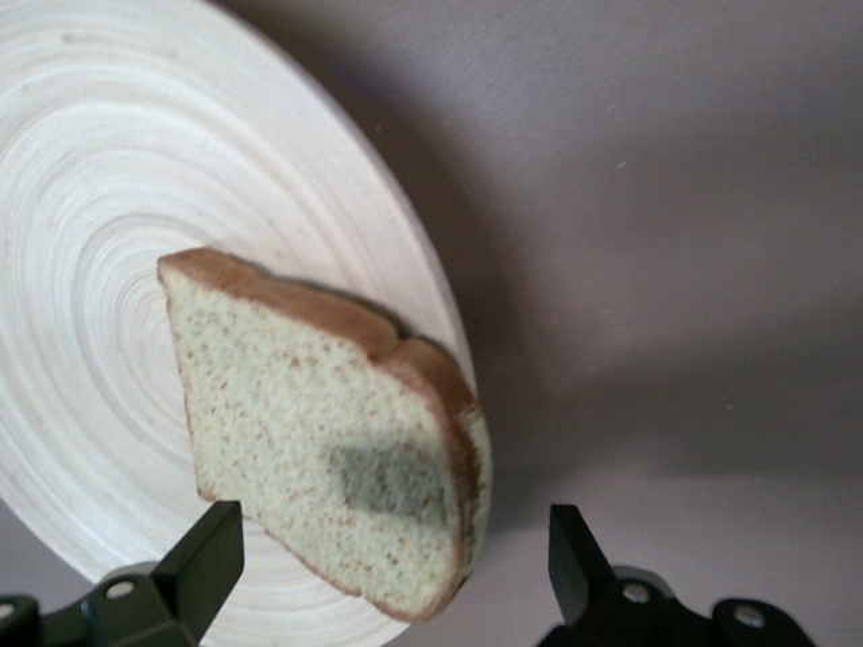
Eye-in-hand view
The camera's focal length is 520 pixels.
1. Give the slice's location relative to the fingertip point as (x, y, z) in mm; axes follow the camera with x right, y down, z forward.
(-32, -18, 17)
